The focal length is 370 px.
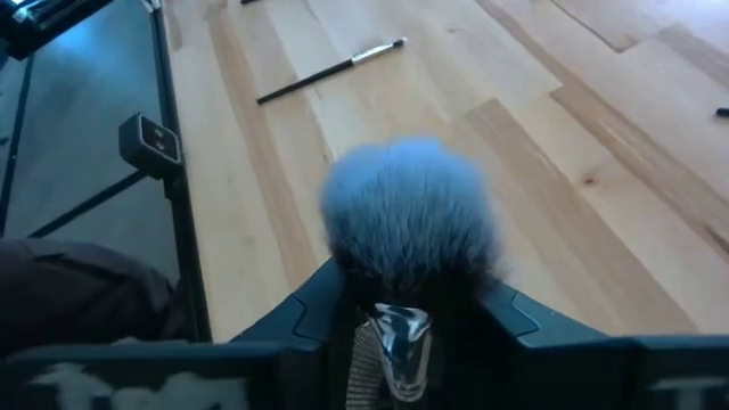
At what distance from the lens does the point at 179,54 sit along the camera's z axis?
0.467 m

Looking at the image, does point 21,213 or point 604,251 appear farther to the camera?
point 21,213

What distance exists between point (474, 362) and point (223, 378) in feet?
0.183

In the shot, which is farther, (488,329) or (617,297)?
(617,297)

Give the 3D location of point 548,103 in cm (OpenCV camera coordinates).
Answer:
(13.6, -7.3, 26.9)

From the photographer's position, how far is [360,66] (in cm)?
35.0

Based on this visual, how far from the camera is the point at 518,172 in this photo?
0.254 metres

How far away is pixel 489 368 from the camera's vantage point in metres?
0.068

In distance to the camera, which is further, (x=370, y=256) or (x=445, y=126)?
(x=445, y=126)

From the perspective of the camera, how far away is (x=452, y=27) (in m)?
0.332

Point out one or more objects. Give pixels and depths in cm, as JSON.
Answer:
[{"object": "shiny metal collar", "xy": [387, 330], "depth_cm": 7.8}]

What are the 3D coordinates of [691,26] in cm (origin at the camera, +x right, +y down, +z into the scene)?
(23.1, -12.3, 25.8)

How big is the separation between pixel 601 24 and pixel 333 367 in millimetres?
333

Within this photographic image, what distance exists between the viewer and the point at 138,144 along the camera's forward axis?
0.323 metres

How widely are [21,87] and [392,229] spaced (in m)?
3.523

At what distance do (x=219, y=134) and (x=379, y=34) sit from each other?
188 millimetres

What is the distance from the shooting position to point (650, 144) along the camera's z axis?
0.765 ft

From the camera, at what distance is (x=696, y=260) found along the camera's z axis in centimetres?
20.0
